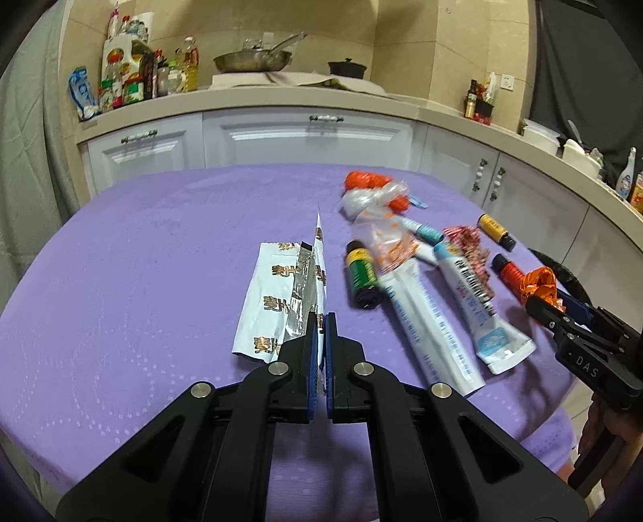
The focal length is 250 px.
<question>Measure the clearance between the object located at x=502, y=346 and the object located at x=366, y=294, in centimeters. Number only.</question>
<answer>6.1</answer>
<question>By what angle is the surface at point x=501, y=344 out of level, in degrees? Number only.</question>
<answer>39</answer>
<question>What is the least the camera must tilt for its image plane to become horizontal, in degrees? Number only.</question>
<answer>52</answer>
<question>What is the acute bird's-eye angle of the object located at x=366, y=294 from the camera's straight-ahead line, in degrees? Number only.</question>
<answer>10</answer>
